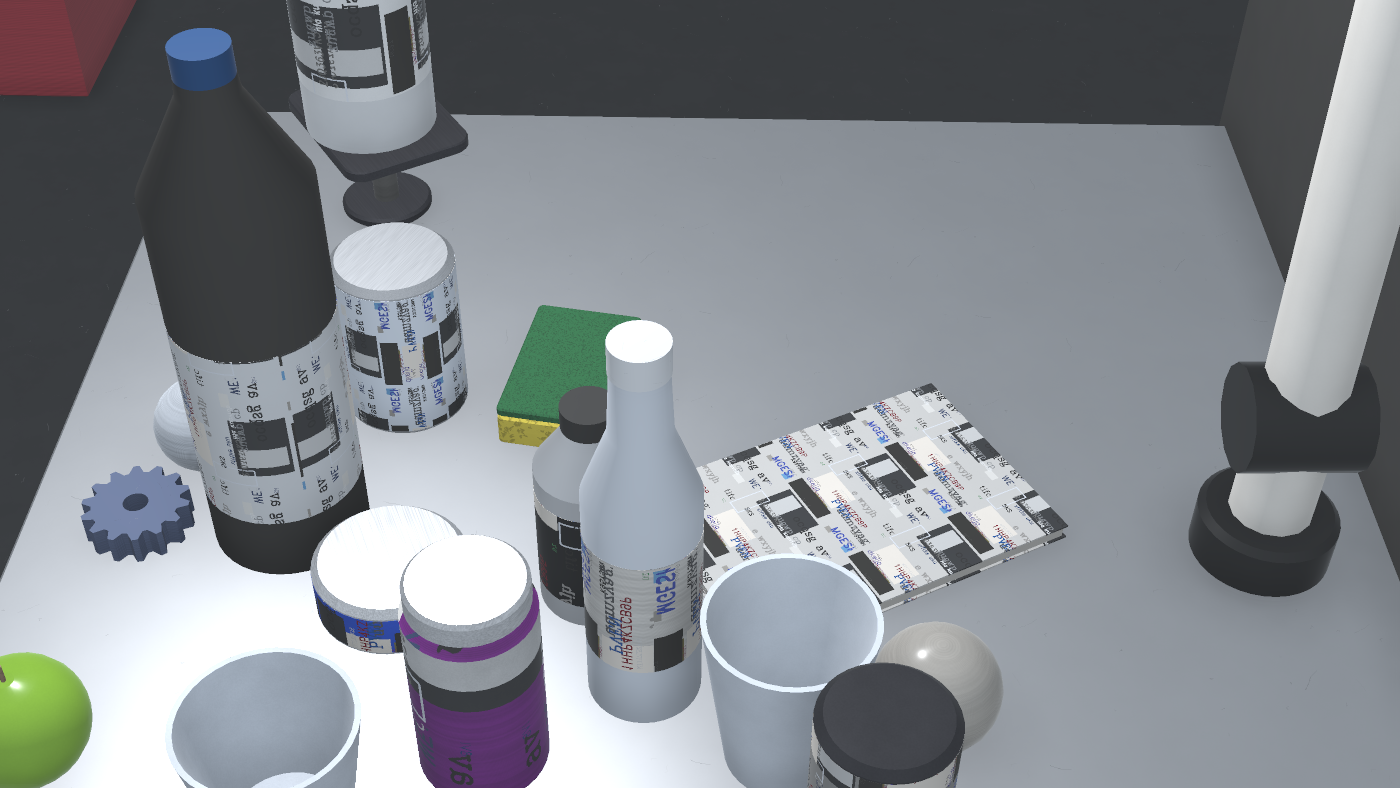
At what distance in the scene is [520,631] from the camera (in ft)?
2.676

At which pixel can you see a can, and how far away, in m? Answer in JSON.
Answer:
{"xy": [401, 326], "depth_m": 1.025}

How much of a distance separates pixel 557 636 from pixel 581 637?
13 mm

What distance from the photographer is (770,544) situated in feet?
3.292

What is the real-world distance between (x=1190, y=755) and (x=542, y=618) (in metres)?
0.348

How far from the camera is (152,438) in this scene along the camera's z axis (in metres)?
1.078

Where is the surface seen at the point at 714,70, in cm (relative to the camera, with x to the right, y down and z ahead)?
(2.4, -53.1, 292.2)

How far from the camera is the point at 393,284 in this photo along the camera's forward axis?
3.333ft

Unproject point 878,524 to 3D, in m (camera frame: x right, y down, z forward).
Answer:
(0.102, 0.075, 1.016)

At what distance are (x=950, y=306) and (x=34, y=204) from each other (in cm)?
185.1

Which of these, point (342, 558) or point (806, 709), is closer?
point (806, 709)

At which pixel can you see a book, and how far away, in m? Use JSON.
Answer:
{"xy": [877, 500], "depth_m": 1.031}

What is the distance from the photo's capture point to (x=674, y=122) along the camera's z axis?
4.424 feet

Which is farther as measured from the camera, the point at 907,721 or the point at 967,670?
the point at 967,670

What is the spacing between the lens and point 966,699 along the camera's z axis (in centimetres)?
86.5

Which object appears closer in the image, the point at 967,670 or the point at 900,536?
the point at 967,670

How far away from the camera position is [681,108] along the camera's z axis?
283.4 cm

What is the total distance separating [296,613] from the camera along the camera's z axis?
974 millimetres

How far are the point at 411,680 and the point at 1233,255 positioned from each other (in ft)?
2.227
